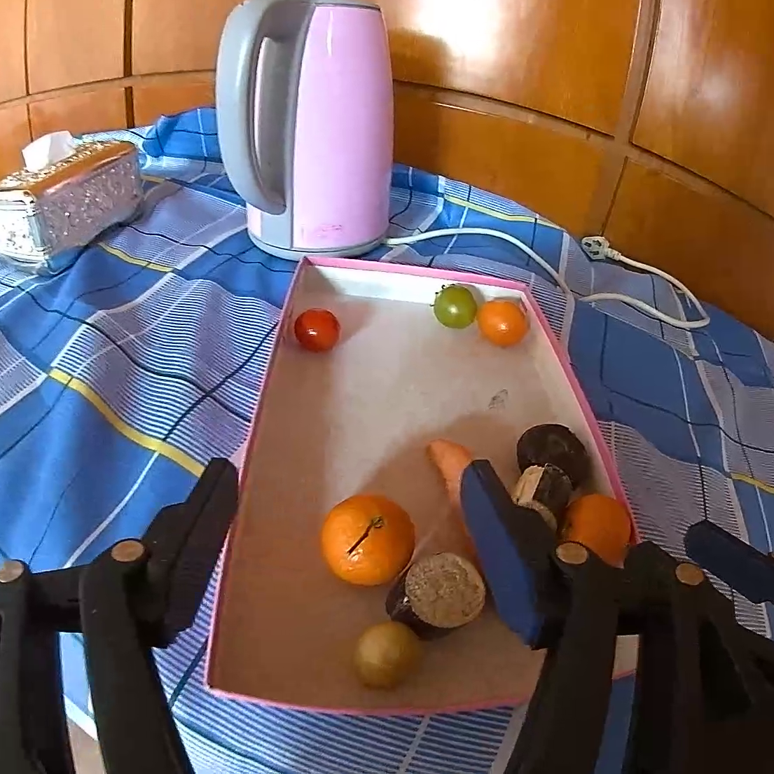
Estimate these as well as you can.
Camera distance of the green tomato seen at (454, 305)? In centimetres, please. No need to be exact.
The distance from the camera to the green tomato seen at (454, 305) is 31 cm.
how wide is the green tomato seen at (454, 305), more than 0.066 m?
no
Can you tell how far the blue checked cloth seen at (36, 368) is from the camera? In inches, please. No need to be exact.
The range from the camera to the blue checked cloth seen at (36, 368) is 10 in.
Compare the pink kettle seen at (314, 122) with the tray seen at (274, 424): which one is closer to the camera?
In the comparison between the pink kettle seen at (314, 122) and the tray seen at (274, 424), the closer to the camera is the tray.
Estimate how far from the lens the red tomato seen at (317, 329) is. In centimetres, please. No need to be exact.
Measured from the camera, the red tomato seen at (317, 329) is 28 cm away.
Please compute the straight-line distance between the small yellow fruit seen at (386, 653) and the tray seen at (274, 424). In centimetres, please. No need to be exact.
The distance separating the small yellow fruit seen at (386, 653) and the tray seen at (274, 424) is roughly 14 cm.
